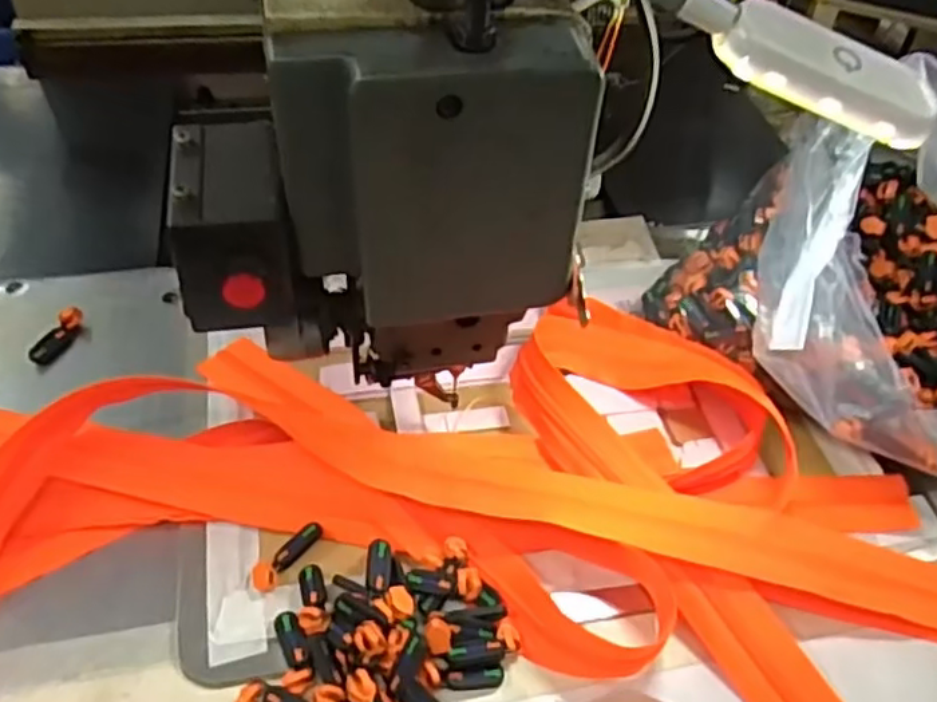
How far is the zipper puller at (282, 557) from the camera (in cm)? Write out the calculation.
Edges: (317, 522), (255, 589)
True size ≈ 4.2 cm
Apparent size = sqrt((317 - 255)^2 + (589 - 522)^2) = 91 px
Focal length ≈ 810 px
Distance from the camera = focal length * true size / apparent size = 810 * 4.2 / 91 = 37.4 cm
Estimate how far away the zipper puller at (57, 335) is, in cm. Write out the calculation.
Edges: (81, 310), (35, 365)
True size ≈ 4.1 cm
Apparent size = sqrt((81 - 35)^2 + (365 - 310)^2) = 72 px
Distance from the camera = focal length * true size / apparent size = 810 * 4.1 / 72 = 46.1 cm
